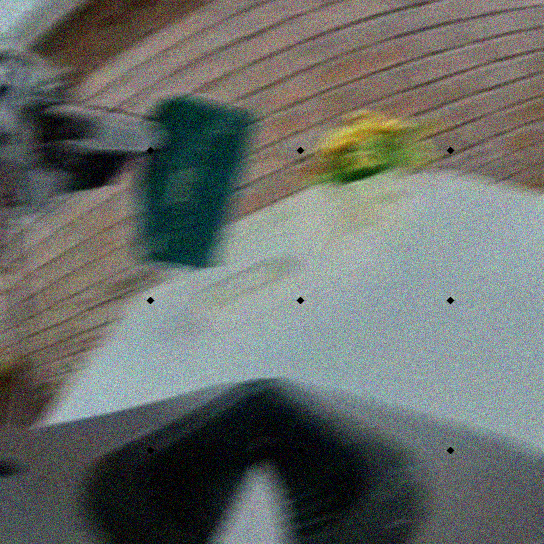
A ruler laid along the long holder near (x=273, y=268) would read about twenty-four centimetres.
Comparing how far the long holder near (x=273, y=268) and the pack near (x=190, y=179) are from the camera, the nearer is the pack.
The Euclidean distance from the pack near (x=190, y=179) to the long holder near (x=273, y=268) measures fifteen centimetres.
